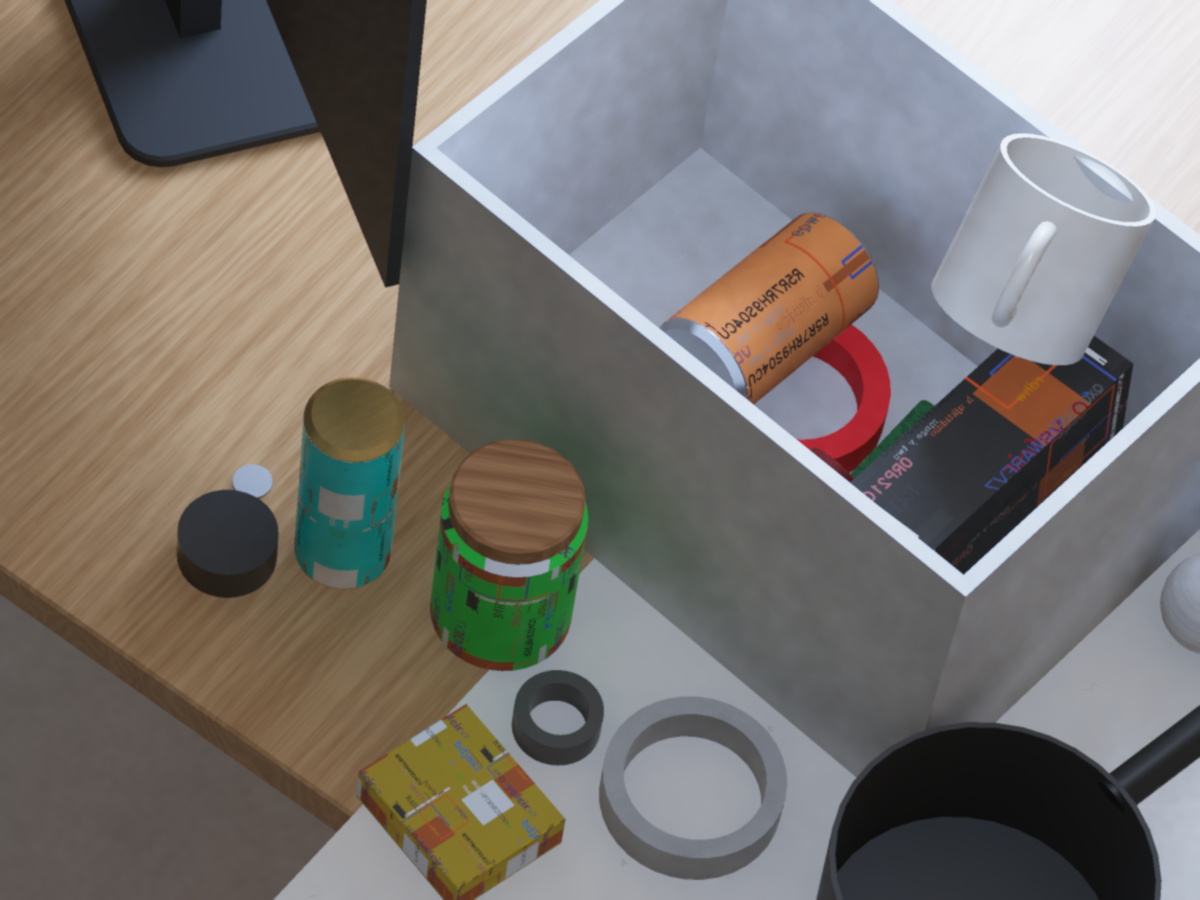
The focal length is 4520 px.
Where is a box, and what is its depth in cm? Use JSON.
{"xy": [460, 807], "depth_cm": 235.4}
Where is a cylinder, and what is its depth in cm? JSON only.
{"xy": [227, 543], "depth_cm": 243.6}
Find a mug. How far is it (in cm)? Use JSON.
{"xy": [1040, 252], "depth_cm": 229.1}
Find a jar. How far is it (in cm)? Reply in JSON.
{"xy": [508, 555], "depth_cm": 233.7}
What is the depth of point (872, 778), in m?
2.33
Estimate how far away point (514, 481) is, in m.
2.36
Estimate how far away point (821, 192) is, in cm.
257.9
